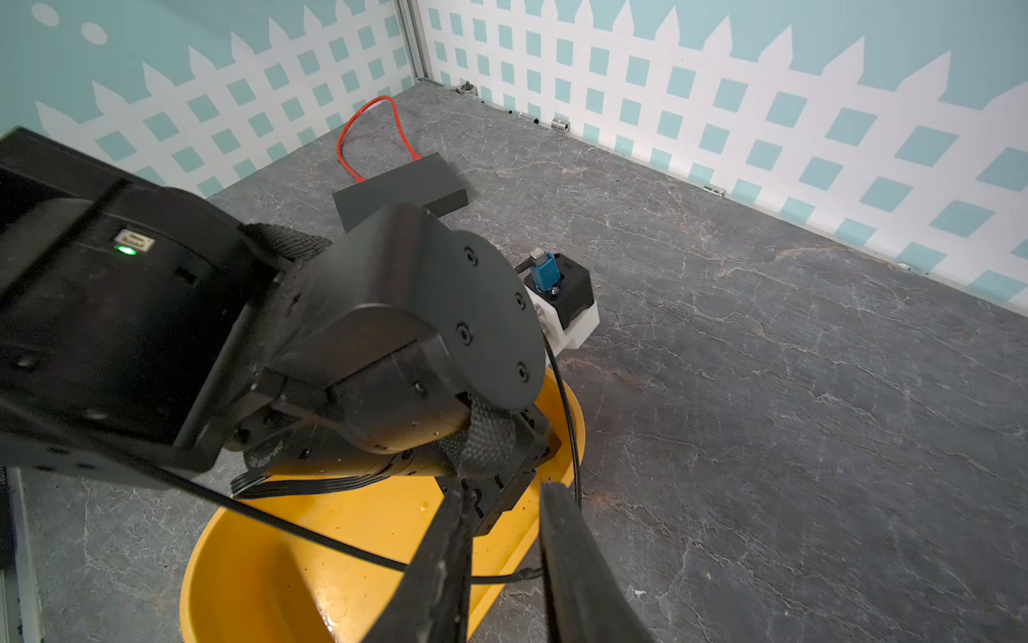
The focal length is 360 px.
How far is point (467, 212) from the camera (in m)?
0.485
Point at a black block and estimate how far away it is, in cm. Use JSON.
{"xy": [423, 184], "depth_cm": 48.9}
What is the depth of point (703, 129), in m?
0.473
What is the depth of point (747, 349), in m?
0.336
